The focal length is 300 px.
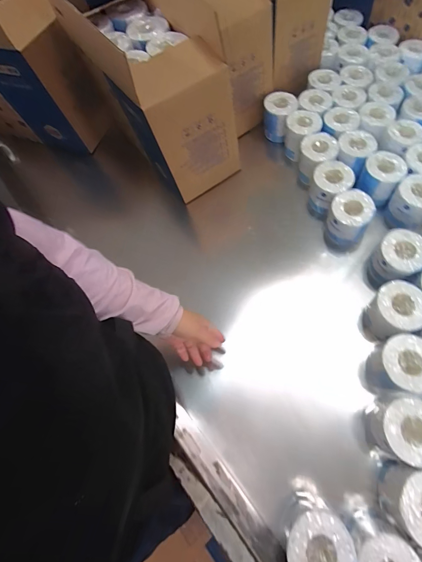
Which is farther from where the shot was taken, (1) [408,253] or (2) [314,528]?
(1) [408,253]

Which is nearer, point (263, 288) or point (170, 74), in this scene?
point (170, 74)

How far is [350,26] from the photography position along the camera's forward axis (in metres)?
0.883

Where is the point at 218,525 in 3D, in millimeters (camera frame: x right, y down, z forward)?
(18, 330, 465)

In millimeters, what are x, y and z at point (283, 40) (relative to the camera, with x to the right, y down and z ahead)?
(209, -690, 748)

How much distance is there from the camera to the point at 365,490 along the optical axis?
0.589 metres

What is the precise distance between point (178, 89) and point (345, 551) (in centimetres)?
82.4

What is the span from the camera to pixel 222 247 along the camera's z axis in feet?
2.939

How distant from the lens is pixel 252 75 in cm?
74.8

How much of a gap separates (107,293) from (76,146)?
2.408ft

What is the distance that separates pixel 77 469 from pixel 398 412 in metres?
0.511

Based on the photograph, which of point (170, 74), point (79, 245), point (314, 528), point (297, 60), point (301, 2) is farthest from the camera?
point (297, 60)

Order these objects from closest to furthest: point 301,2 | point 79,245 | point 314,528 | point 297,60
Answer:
1. point 79,245
2. point 314,528
3. point 301,2
4. point 297,60

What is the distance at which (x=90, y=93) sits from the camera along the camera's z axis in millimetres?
851

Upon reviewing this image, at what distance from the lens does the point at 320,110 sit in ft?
2.557

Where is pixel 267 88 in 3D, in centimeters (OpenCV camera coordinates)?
(16.6, -56.5, 78.7)

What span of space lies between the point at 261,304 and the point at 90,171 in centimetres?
81.7

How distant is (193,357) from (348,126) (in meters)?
0.721

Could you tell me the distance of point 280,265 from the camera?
833 mm

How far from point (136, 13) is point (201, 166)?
14.81 inches

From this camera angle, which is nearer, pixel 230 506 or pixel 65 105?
pixel 230 506

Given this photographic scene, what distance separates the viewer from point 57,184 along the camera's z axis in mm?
1188

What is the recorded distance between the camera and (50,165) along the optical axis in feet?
3.739
